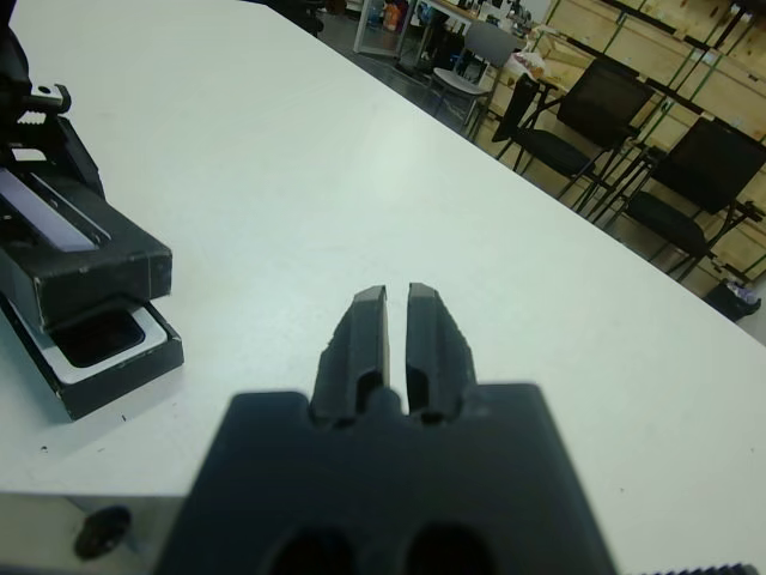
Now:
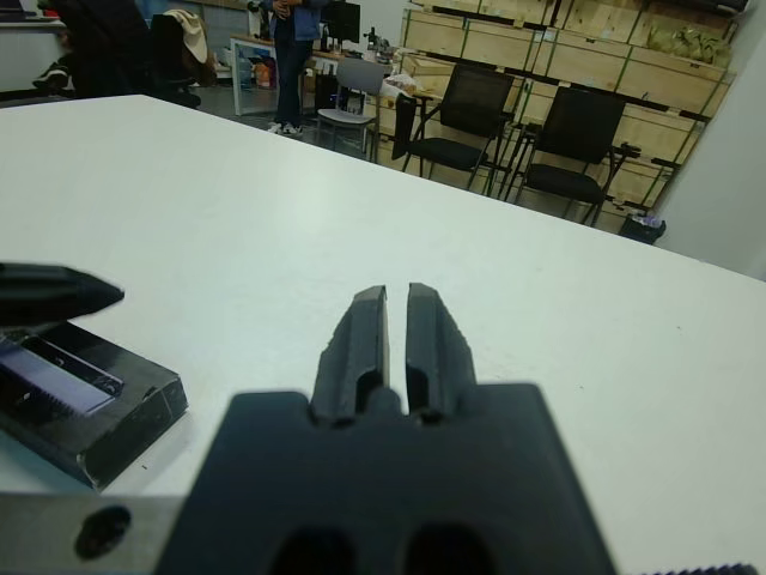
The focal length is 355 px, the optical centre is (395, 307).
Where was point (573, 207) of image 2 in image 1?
[667, 252]
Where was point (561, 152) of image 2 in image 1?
[677, 189]
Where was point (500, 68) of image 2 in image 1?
[642, 77]
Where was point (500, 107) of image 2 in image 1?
[628, 119]
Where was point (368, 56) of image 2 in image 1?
[504, 25]
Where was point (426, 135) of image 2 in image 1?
[537, 126]
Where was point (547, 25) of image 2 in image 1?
[711, 46]
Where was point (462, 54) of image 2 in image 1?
[606, 50]
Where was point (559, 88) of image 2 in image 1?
[700, 118]
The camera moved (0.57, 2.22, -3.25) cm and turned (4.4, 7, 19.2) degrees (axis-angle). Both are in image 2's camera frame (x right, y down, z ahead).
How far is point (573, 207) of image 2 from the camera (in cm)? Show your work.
Same point in image 1: (667, 252)
Lens distortion: small
With the camera's turn undone = (667, 252) rotated by (-4.4, -7, -19.2) degrees = (576, 211)
Shift in y = 211 - 207 = 4 px, too small to triangulate
Estimated depth ≈ 229.0 cm
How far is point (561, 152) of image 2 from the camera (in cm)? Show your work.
Same point in image 1: (677, 189)
Lens distortion: small
With the camera's turn undone = (677, 189) rotated by (-4.4, -7, -19.2) degrees = (563, 156)
Shift in y = 156 - 152 = 4 px, too small to triangulate
Estimated depth ≈ 211.9 cm
